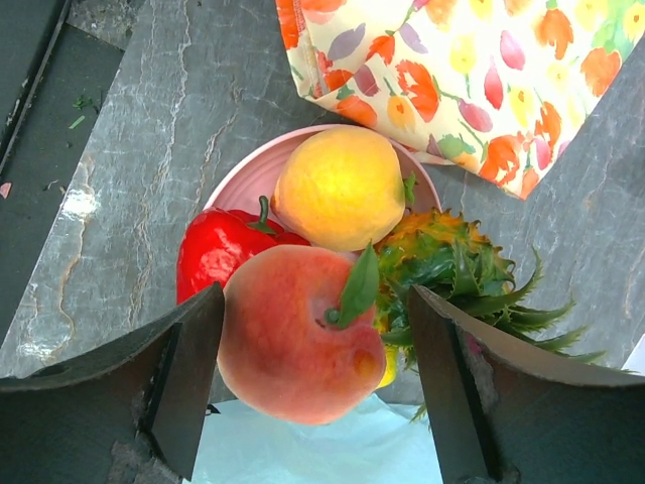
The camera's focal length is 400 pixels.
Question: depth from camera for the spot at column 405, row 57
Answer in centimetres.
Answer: 26.2 centimetres

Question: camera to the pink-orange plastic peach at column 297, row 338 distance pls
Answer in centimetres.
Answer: 13.3 centimetres

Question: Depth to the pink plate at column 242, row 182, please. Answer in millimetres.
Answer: 249 millimetres

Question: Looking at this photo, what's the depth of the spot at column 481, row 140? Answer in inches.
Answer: 11.5 inches

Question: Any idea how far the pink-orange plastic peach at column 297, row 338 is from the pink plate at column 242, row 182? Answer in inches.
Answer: 5.6 inches

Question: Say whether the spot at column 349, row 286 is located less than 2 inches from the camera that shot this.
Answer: no

